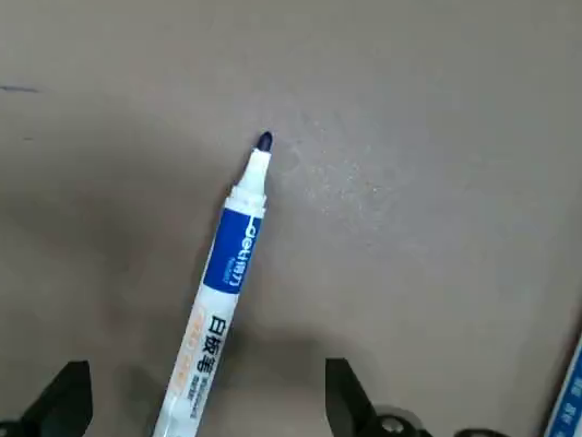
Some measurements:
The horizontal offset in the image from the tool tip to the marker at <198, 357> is 0.5 centimetres to the left.
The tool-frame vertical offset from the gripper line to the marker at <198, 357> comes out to 0.5 centimetres up.
